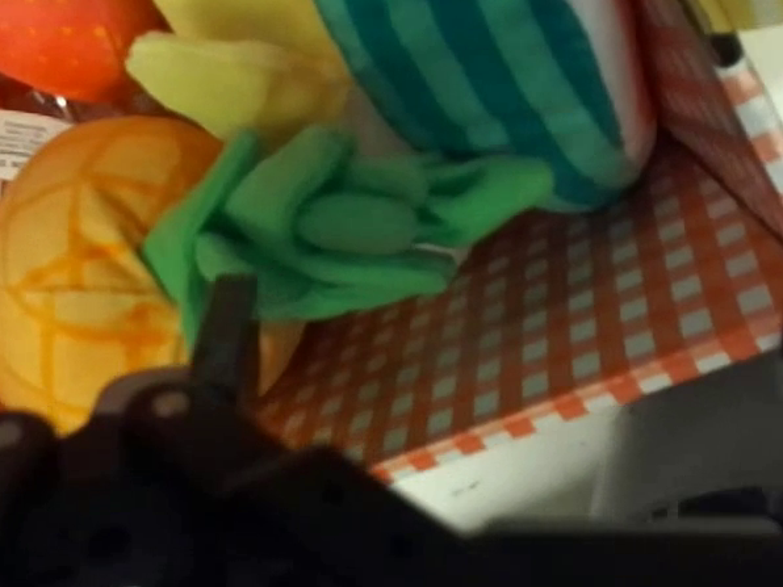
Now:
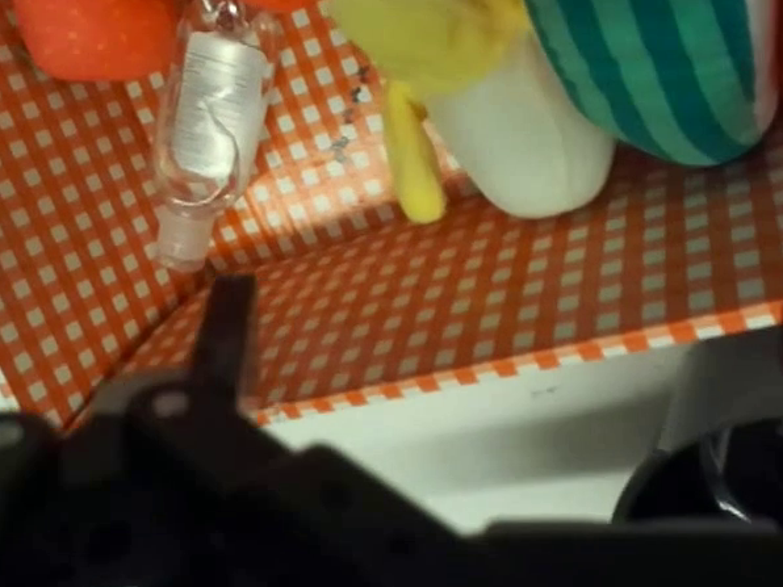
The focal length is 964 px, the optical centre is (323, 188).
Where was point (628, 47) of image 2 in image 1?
[458, 80]
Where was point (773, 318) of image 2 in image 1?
[670, 376]
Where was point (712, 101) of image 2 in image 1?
[567, 131]
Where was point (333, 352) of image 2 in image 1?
hidden
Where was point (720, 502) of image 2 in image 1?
out of view
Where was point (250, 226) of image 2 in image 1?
hidden
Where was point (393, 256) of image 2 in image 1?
hidden
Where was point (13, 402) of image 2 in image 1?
out of view
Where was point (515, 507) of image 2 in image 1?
out of view
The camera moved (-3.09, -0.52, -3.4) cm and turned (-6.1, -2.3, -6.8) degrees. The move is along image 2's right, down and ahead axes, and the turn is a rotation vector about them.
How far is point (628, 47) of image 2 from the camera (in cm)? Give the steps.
Match in image 1: (458, 80)
Lens distortion: small
Without the rotation = (458, 80) rotated by (6.1, 2.3, 6.8) degrees = (519, -7)
Disparity in x = 519 − 628 = -109 px
Pixels from centre = 519 − 323 = 196 px
Depth = (focal length × move right − pixels from centre × move ahead) / disparity = (964 × (-3.09) − 196 × (-3.4)) / (-109) = (-2978.76 − (-666.4)) / (-109) = -2312.36 / (-109) = 21.2 cm
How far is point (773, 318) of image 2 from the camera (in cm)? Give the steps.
Match in image 1: (670, 376)
Lens distortion: small
Without the rotation = (670, 376) rotated by (6.1, 2.3, 6.8) degrees = (689, 315)
Disparity in x = 689 − 773 = -84 px
Pixels from centre = 689 − 323 = 366 px
Depth = (focal length × move right − pixels from centre × move ahead) / disparity = (964 × (-3.09) − 366 × (-3.4)) / (-84) = (-2978.76 − (-1244.4)) / (-84) = -1734.36 / (-84) = 20.6 cm
